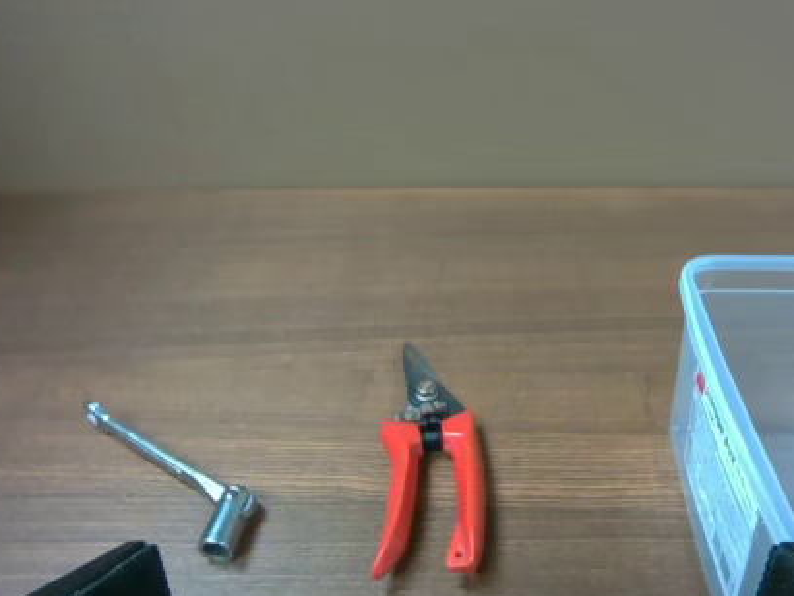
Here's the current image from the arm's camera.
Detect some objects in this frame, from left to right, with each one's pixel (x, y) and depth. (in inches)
1. silver socket wrench: [235, 506]; 11.7 in
2. red pruning shears: [432, 418]; 13.6 in

